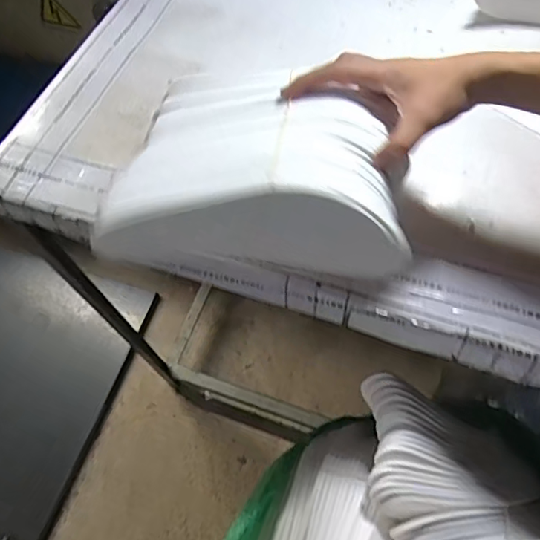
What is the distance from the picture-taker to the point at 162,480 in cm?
132.9

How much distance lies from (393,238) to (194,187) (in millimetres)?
159

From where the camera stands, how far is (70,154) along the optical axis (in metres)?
0.634

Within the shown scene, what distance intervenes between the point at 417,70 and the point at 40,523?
1324 millimetres

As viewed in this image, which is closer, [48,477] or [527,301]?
[527,301]

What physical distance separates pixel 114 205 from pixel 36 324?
1142 millimetres

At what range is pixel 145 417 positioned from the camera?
55.25 inches

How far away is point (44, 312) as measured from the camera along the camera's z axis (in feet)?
4.864

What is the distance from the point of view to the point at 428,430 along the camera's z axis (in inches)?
21.97

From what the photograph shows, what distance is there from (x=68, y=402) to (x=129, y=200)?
1114 mm

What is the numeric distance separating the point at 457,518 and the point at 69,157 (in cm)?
55.9

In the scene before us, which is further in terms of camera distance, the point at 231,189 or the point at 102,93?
the point at 102,93

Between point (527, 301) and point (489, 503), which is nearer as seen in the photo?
point (527, 301)

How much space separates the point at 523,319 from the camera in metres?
0.489

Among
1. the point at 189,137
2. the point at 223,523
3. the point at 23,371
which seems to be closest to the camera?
the point at 189,137

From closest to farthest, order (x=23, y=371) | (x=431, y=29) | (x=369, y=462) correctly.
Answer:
(x=369, y=462) → (x=431, y=29) → (x=23, y=371)

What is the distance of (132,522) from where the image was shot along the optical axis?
1309mm

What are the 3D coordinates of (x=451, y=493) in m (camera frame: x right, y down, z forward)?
(0.175, 0.209, 0.544)

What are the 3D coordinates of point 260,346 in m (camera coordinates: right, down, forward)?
(-0.021, 0.188, 1.442)

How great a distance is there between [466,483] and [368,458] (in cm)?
10.6

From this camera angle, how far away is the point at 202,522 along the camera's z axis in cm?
130.0

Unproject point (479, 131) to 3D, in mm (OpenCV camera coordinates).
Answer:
(240, -159, 587)

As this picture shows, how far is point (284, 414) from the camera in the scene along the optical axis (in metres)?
1.285
